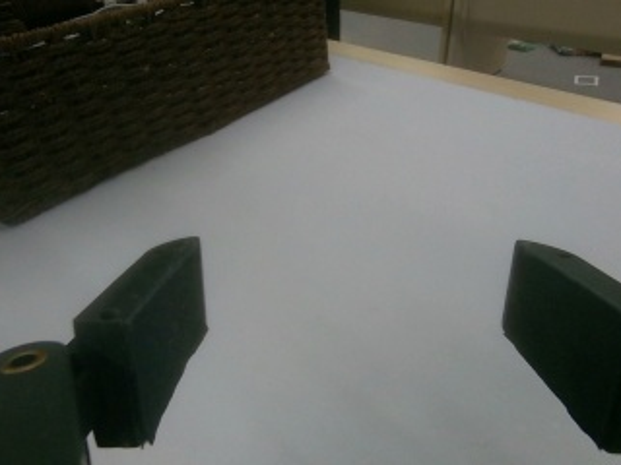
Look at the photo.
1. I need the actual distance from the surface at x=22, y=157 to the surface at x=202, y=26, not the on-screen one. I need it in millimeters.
180 mm
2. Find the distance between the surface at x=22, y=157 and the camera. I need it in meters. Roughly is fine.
0.31 m or so.
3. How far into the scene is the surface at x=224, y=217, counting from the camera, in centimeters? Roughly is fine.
Looks like 31 cm.
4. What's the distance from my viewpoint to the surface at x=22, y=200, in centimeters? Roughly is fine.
Depth: 32 cm.
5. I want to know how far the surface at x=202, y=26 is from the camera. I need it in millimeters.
Depth: 364 mm.
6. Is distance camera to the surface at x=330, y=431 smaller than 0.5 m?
yes
